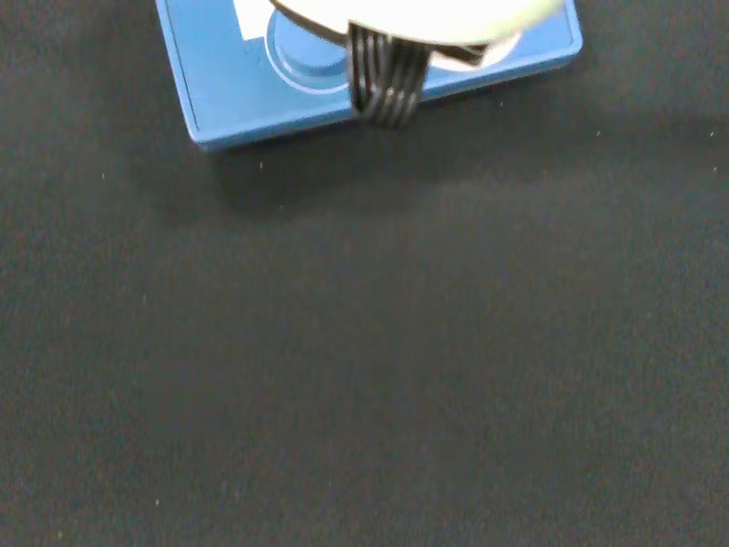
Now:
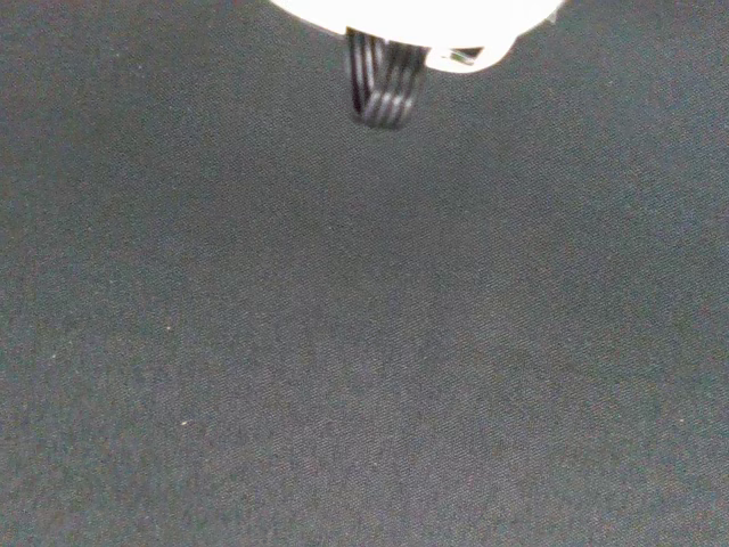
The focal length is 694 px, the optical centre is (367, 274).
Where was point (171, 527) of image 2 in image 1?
out of view
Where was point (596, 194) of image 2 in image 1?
[498, 363]
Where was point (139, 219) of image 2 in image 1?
[131, 411]
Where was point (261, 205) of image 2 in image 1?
[231, 392]
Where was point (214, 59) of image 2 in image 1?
[196, 284]
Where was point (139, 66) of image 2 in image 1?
[138, 294]
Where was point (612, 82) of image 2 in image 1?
[498, 279]
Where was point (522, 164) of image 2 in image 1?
[437, 344]
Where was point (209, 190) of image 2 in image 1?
[188, 383]
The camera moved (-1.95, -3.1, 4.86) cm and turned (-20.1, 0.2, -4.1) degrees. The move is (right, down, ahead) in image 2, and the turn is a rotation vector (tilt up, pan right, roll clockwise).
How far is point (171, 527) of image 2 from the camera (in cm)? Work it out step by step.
Same point in image 1: out of view, so can't triangulate
Depth by eye ≈ 21.0 cm
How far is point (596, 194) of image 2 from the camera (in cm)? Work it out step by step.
Same point in image 1: (498, 363)
Lens distortion: small
With the camera's turn undone = (498, 363) rotated by (20.1, -0.2, 4.1) degrees = (499, 126)
Parallax in x = 499 − 596 = -97 px
Pixels from centre = 499 − 367 = 132 px
Depth = (focal length × move right − pixels from centre × move ahead) / parallax = (694 × (-1.95) − 132 × 4.86) / (-97) = (-1353.3 − 641.52) / (-97) = -1994.82 / (-97) = 20.6 cm
